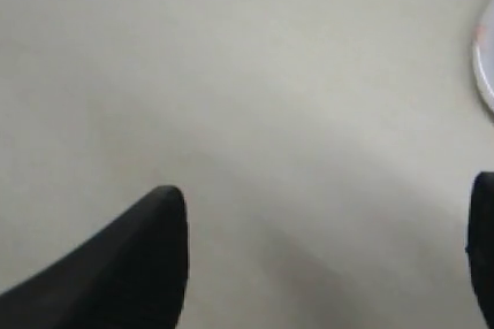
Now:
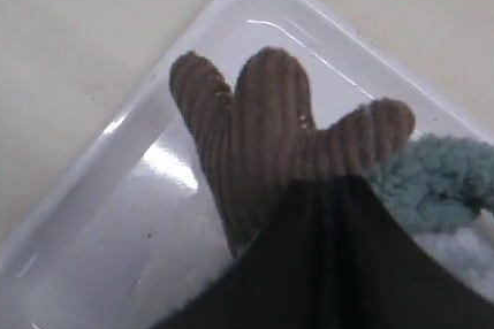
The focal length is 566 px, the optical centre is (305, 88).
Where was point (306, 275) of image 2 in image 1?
on the gripper
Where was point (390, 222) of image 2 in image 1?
on the gripper
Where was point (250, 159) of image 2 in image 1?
out of view
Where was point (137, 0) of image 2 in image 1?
out of view
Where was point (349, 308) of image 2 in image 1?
on the gripper
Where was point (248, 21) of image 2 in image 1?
out of view
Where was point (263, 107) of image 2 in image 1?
out of view
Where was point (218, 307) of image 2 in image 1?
on the gripper
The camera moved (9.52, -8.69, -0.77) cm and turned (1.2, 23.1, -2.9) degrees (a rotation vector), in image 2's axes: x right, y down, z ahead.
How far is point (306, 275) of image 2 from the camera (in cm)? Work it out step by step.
Same point in image 1: it moves with the camera, so can't triangulate
Depth ≈ 8.0 cm
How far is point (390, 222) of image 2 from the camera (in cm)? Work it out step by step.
Same point in image 1: it moves with the camera, so can't triangulate
Depth ≈ 9.5 cm
